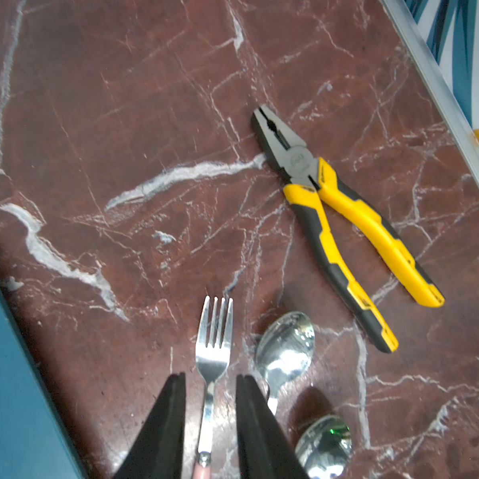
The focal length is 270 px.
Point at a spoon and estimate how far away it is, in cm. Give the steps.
Location: (285, 348)
Edges: (259, 342), (303, 373)
Apparent size = sqrt((303 - 259)^2 + (373 - 342)^2) = 54 px
Real size: about 3.4 cm
Depth = focal length * real size / apparent size = 270 * 3.4 / 54 = 17.0 cm
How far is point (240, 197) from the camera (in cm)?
19.5
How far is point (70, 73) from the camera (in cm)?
19.3
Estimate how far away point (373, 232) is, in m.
0.185
